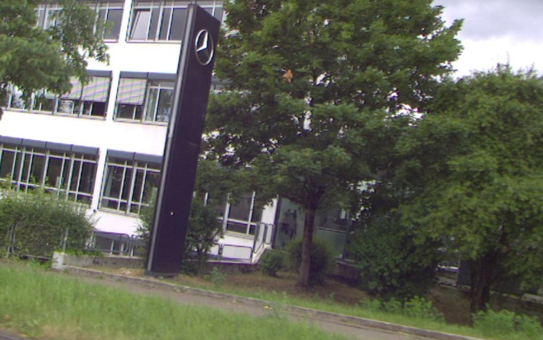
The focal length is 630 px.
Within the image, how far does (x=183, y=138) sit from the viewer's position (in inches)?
583

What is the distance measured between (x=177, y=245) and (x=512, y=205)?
7.28 meters

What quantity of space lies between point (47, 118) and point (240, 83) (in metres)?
16.9

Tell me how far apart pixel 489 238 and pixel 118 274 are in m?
8.07

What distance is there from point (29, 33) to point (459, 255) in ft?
32.0

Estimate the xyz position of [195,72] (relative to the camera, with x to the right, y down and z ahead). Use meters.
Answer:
(-1.84, -2.21, 15.08)

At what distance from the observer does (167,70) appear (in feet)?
95.2

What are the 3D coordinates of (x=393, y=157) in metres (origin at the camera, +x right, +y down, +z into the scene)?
(2.88, -0.27, 15.66)

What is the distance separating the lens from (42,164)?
34038 mm

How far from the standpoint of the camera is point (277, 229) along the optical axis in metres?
25.9

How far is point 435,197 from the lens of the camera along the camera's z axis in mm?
14747

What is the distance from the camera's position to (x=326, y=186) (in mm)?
17731

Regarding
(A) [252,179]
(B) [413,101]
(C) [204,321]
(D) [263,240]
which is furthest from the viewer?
(D) [263,240]

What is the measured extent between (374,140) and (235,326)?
874cm

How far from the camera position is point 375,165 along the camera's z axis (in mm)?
15805

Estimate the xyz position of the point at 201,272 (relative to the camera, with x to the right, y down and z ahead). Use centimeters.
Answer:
(-201, 282, 1781)

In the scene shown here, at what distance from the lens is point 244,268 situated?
2323 centimetres

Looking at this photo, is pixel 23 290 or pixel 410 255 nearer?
pixel 23 290

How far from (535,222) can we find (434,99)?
12.8ft

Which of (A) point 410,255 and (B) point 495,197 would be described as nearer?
(B) point 495,197

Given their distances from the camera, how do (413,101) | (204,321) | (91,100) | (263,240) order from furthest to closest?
(91,100) → (263,240) → (413,101) → (204,321)

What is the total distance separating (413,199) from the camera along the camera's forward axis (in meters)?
15.4

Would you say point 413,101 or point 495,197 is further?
point 413,101
